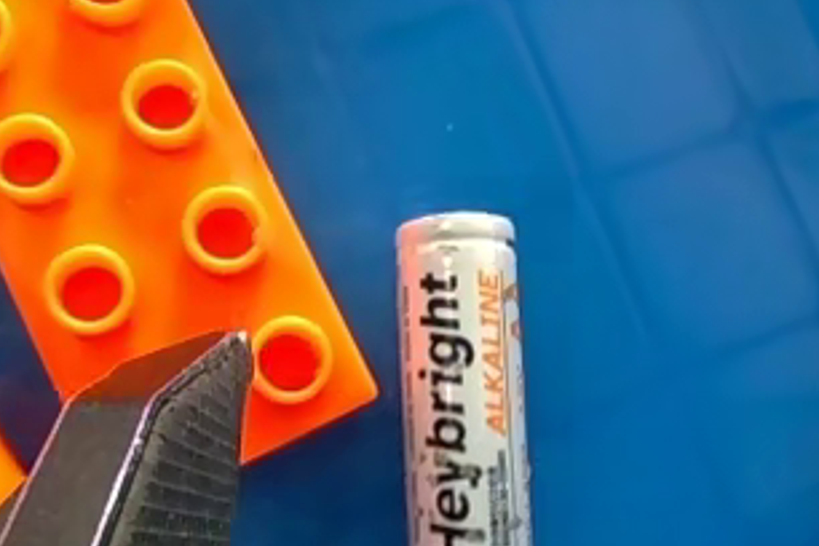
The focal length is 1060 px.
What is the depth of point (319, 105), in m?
0.137
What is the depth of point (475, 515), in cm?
11.8
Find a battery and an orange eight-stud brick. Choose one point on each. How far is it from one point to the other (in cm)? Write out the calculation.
Battery: pixel (469, 429), depth: about 12.0 cm
Orange eight-stud brick: pixel (129, 161), depth: about 11.4 cm
Offset in the image plane: about 4.8 cm
Depth offset = 12.0 - 11.4 = 0.6 cm
Total distance = sqrt(offset in the image plane^2 + depth offset^2) = sqrt(4.8^2 + 0.6^2) = 4.8 cm
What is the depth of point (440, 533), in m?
0.119
